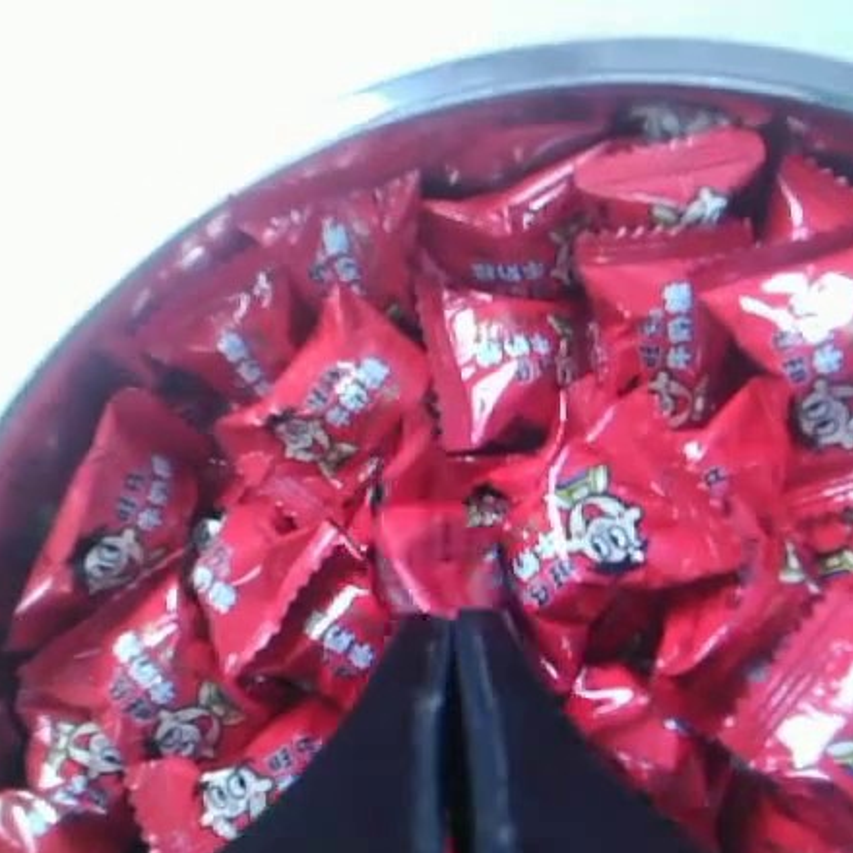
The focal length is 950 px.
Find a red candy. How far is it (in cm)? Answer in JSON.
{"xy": [679, 183], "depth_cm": 15.5}
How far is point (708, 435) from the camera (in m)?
0.16
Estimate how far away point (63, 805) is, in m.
0.15
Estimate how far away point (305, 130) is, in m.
0.16
